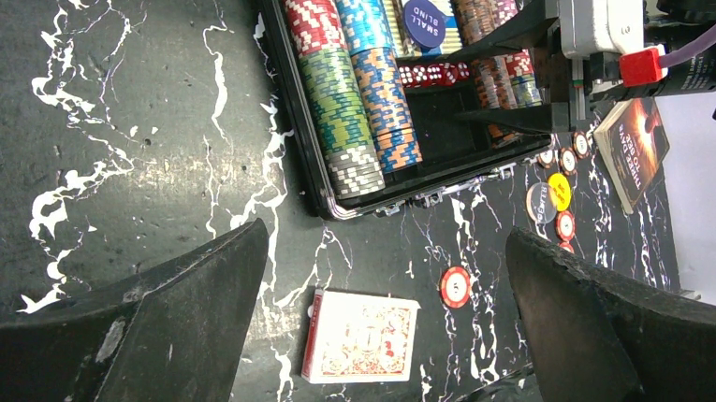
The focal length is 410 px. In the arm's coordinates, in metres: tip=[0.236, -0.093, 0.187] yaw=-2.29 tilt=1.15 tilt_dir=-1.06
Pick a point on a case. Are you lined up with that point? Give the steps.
Case: pixel (461, 164)
Spot straight below the gripper: (240, 237)
Gap right in the picture ≈ 0.190 m
Gap up in the picture ≈ 0.070 m
Picture right, in the arm's axes = (cos(yaw), sin(yaw)) = (cos(-2.29), sin(-2.29)) = (-0.659, -0.752)
Picture up, in the arm's axes = (-sin(yaw), cos(yaw)) = (0.752, -0.659)
Move = gap right × picture right + gap up × picture up = 0.190 × (-0.659, -0.752) + 0.070 × (0.752, -0.659) = (-0.073, -0.189) m
New position = tip + move = (0.236, -0.093) + (-0.073, -0.189) = (0.163, -0.282) m
Length of the move = √((-0.073)² + (-0.189)²) = 0.203 m
Lined up (within 0.02 m)? 0.203 ≥ 0.02, so no
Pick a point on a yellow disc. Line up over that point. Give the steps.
Yellow disc: pixel (558, 181)
Spot straight below the gripper: (240, 237)
Gap right in the picture ≈ 0.393 m
Gap up in the picture ≈ 0.075 m
Picture right, in the arm's axes = (cos(yaw), sin(yaw)) = (cos(-2.29), sin(-2.29)) = (-0.659, -0.752)
Picture up, in the arm's axes = (-sin(yaw), cos(yaw)) = (0.752, -0.659)
Move = gap right × picture right + gap up × picture up = 0.393 × (-0.659, -0.752) + 0.075 × (0.752, -0.659) = (-0.203, -0.345) m
New position = tip + move = (0.236, -0.093) + (-0.203, -0.345) = (0.033, -0.438) m
Length of the move = √((-0.203)² + (-0.345)²) = 0.400 m
Lined up before the move (within 0.02 m)? 0.400 ≥ 0.02, so no
